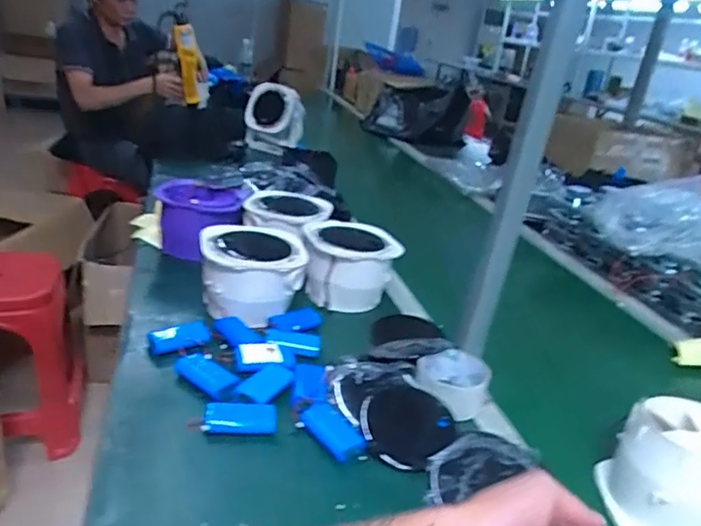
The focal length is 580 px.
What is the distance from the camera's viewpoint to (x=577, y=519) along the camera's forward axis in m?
0.38

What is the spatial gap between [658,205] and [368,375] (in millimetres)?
774

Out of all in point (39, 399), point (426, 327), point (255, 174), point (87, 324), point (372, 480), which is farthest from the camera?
point (87, 324)

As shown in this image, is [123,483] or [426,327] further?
[426,327]

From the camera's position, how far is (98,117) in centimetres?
246.4

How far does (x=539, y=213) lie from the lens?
1.41 meters

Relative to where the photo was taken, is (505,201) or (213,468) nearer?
(213,468)

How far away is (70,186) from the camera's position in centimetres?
245.3

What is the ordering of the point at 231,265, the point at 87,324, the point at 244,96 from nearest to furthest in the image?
the point at 231,265
the point at 87,324
the point at 244,96

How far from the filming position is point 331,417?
619mm

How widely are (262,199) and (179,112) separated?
46.39 inches

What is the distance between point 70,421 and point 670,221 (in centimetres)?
145.2

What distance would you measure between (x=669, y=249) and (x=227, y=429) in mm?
867

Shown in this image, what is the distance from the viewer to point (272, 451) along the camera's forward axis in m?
0.58

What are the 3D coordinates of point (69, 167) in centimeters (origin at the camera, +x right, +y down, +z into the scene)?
(-112.2, -38.0, 232.3)

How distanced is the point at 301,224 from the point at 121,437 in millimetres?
483

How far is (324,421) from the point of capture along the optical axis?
609 mm

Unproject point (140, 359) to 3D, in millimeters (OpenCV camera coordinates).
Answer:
(-246, 113, 682)

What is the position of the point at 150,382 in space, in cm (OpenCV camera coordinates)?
(-22.2, 13.3, 64.9)

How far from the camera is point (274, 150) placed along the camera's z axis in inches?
81.58

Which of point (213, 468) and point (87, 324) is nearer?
point (213, 468)

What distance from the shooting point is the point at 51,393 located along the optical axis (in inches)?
56.98

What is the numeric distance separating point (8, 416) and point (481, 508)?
1.42 meters
